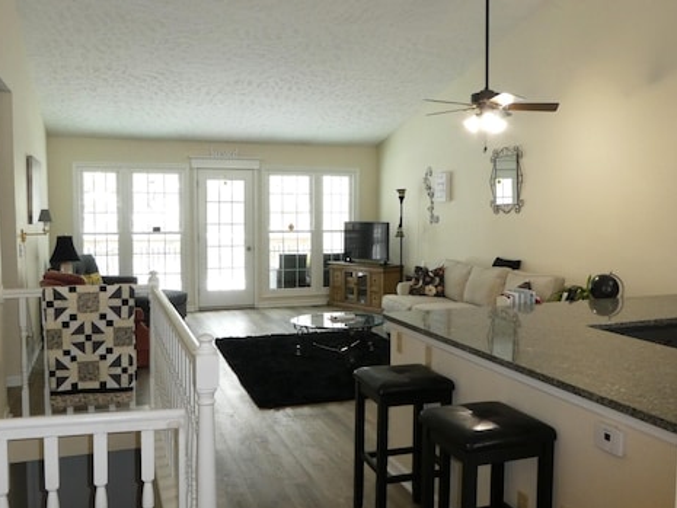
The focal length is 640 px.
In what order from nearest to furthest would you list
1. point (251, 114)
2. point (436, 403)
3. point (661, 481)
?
point (661, 481) → point (436, 403) → point (251, 114)

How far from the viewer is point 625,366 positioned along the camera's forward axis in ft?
7.63

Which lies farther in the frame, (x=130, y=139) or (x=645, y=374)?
(x=130, y=139)

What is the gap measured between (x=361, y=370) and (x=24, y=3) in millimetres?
4192

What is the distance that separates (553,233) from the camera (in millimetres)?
5966

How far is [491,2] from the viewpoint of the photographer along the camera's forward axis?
5.83m

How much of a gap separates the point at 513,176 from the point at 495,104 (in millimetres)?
2321

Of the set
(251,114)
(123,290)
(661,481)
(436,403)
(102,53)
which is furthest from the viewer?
(251,114)

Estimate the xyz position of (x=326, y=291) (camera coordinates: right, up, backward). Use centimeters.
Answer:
(-18, -58, -991)

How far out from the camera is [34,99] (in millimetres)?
6779

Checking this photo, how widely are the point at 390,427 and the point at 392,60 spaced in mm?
4456

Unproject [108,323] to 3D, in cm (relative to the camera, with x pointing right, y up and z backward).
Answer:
(-146, -44, -412)

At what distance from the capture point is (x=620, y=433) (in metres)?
1.98

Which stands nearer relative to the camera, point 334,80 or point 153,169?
point 334,80

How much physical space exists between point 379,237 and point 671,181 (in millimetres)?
4815

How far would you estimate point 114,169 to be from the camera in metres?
8.84

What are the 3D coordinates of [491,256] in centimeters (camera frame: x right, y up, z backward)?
(166, -3, -697)

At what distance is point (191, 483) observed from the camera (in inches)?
96.2

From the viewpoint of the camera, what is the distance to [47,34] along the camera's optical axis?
5708 millimetres

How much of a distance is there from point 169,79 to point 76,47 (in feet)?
3.49

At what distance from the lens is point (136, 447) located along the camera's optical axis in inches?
164

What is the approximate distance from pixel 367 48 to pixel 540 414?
4.91 meters

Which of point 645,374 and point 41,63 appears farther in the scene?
point 41,63
